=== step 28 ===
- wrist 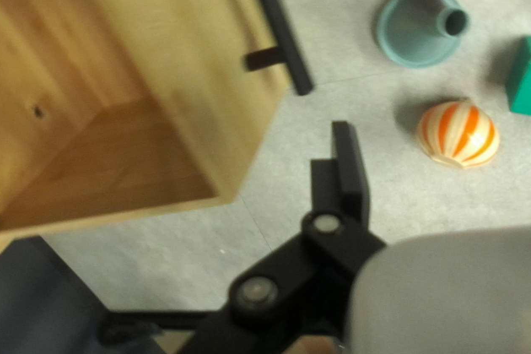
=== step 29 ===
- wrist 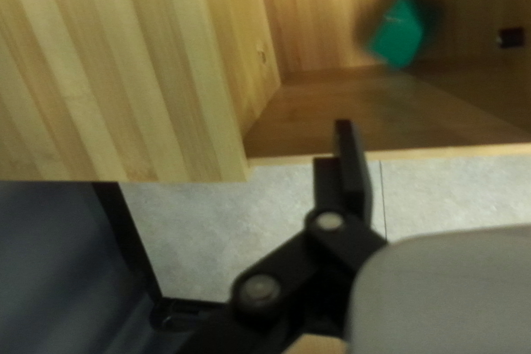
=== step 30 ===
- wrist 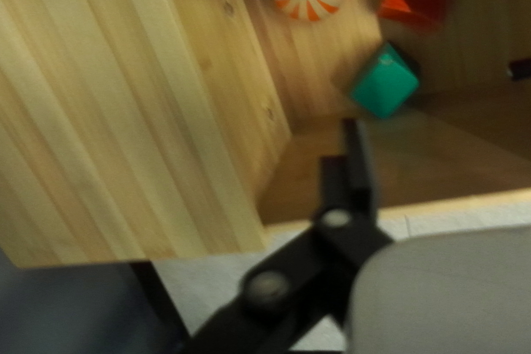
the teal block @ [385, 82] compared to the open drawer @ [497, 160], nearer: open drawer
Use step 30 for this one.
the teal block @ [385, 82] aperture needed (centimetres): 4.5
